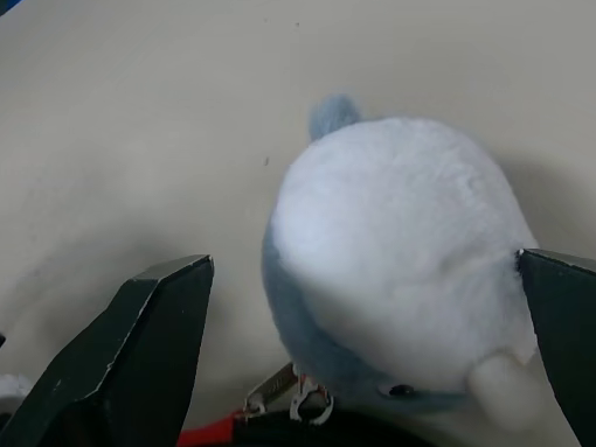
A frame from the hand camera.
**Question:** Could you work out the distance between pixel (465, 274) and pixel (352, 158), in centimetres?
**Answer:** 3.6 cm

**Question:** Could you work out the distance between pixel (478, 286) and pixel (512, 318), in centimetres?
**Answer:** 1.0 cm

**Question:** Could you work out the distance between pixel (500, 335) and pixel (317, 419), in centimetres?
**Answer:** 7.3 cm

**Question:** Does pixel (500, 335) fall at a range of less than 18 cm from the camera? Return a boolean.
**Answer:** true

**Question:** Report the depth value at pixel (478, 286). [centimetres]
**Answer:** 9.3 cm

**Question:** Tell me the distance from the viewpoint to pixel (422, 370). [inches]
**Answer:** 3.6 in

